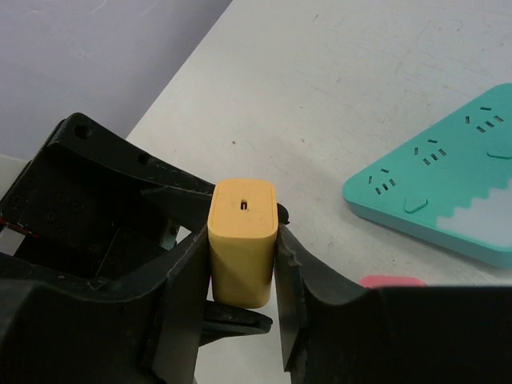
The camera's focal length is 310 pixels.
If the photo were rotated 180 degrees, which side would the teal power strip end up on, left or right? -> left
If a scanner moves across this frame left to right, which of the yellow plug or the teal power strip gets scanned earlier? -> the yellow plug
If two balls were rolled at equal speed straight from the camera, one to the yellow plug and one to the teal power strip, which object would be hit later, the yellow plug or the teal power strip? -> the teal power strip
